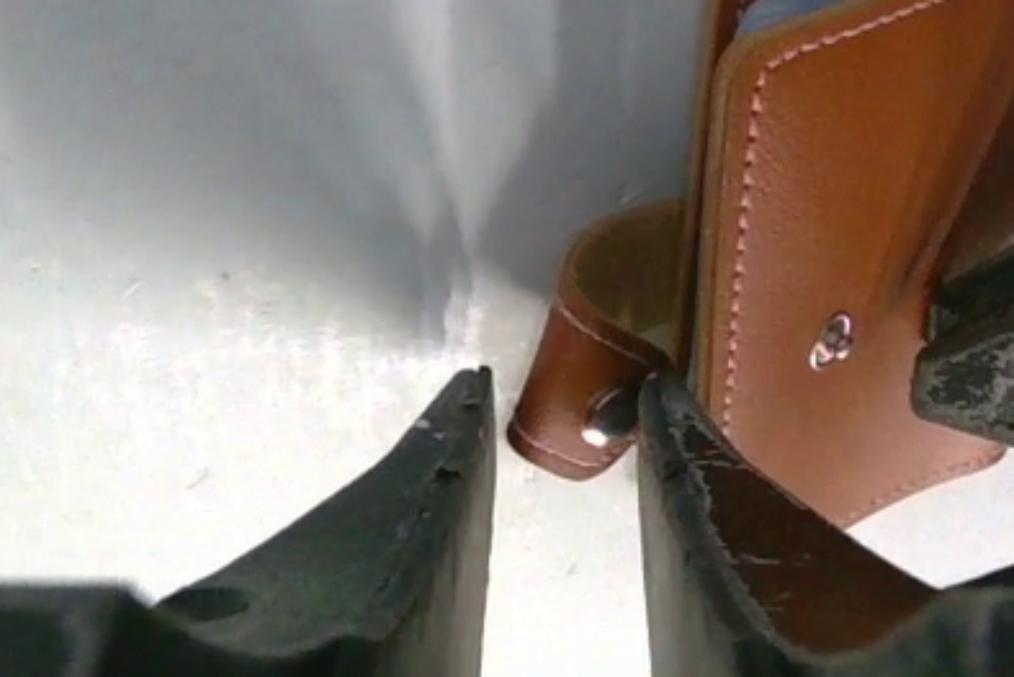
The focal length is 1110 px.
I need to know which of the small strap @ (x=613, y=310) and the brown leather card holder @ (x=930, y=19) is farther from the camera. The small strap.
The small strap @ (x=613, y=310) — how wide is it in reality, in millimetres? 18 millimeters.
